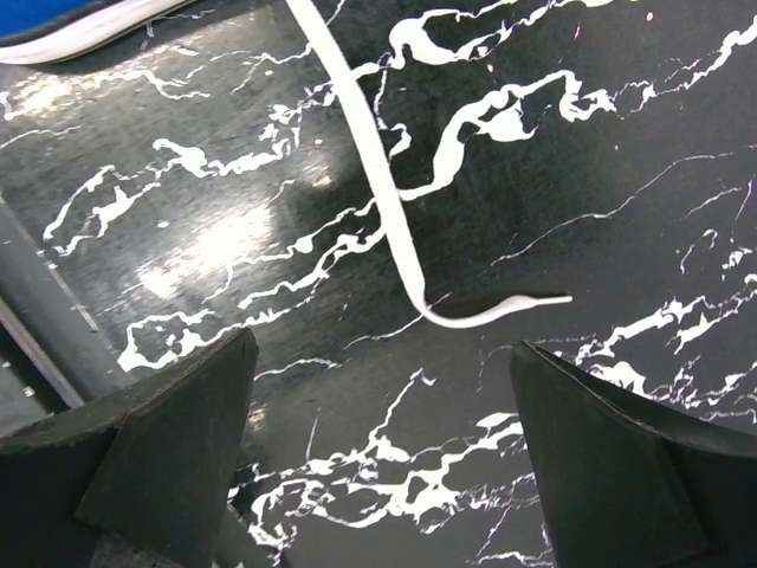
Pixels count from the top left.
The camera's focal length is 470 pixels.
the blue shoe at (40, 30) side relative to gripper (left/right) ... left
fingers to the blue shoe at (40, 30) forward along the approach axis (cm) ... 8.0
